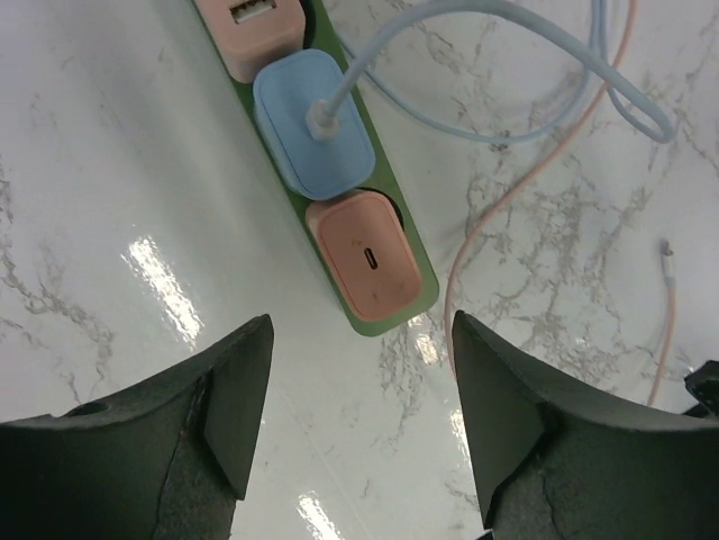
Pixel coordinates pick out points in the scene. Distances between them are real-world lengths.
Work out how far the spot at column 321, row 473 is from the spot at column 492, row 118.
The estimated distance from the spot at column 492, row 118 to the spot at column 321, row 473 is 21.2 cm.
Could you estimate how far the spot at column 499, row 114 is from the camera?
The z-distance from the camera to the spot at column 499, row 114 is 22.4 cm.
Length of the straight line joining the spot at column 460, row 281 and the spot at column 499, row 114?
The spot at column 499, row 114 lies at a distance from the spot at column 460, row 281 of about 8.9 cm.
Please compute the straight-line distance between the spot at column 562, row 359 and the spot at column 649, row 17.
The vector from the spot at column 562, row 359 to the spot at column 649, row 17 has a length of 19.5 cm.
